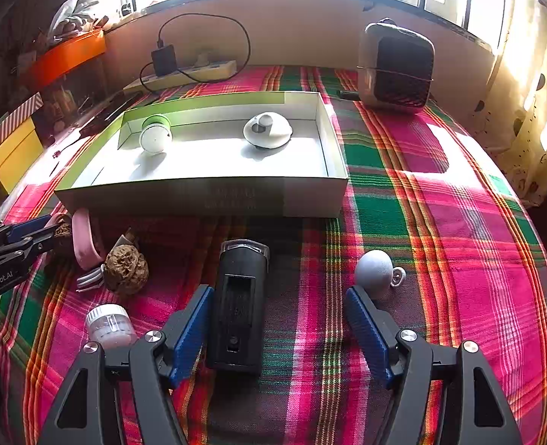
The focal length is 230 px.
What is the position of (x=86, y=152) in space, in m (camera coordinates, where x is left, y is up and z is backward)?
(0.194, 0.074, -0.175)

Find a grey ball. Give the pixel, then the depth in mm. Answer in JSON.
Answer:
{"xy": [375, 274], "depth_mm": 106}

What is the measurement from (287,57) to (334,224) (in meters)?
0.482

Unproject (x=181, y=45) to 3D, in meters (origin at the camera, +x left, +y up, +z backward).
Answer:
(0.227, 0.434, -0.414)

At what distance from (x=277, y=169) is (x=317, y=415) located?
0.173 meters

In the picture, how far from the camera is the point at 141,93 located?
38.1 centimetres

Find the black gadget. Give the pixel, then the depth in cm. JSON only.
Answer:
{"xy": [240, 302], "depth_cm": 10.1}

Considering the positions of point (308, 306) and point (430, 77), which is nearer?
point (308, 306)

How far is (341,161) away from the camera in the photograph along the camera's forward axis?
144 millimetres

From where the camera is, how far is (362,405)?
3.18 inches

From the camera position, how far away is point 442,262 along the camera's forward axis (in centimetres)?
12.9

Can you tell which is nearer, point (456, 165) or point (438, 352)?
point (438, 352)

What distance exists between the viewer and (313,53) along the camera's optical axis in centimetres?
42.8

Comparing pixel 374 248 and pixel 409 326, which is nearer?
pixel 409 326

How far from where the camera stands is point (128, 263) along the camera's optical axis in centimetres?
11.1

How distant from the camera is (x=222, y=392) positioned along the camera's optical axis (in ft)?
0.290

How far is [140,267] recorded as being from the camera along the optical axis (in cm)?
11.6

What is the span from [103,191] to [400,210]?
224 mm

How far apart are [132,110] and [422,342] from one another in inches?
13.25
